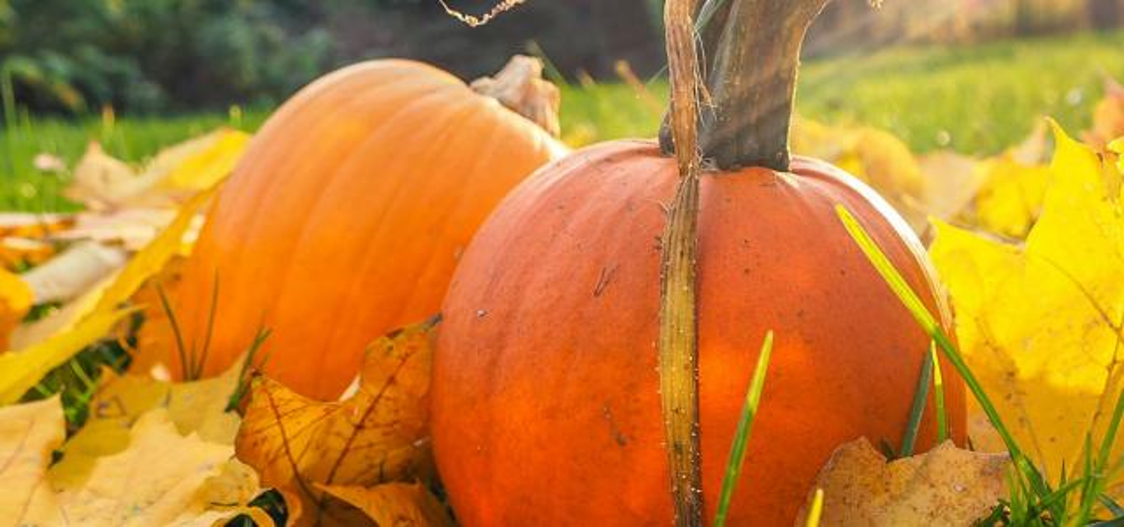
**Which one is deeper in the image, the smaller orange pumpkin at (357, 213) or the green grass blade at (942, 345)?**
smaller orange pumpkin

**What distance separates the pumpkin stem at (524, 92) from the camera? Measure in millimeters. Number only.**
1002

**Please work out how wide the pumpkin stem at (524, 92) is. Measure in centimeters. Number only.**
3.8

